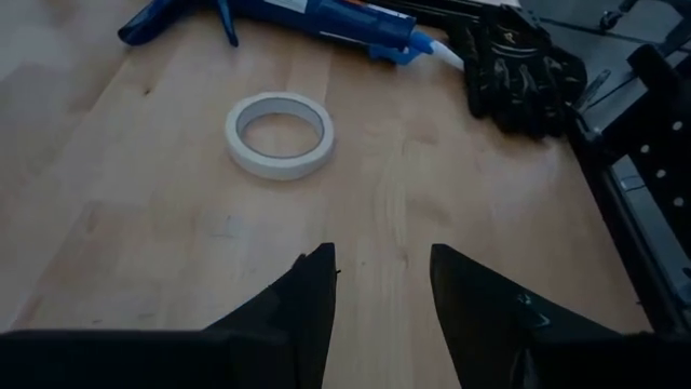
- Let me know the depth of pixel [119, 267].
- 249 mm.
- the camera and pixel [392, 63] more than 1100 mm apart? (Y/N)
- N.
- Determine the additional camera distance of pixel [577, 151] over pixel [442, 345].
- 157 mm.
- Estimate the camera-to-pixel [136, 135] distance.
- 319 mm.
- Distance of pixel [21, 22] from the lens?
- 378 mm.
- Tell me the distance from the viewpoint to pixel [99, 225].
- 264 mm.
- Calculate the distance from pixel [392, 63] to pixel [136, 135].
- 309 mm.
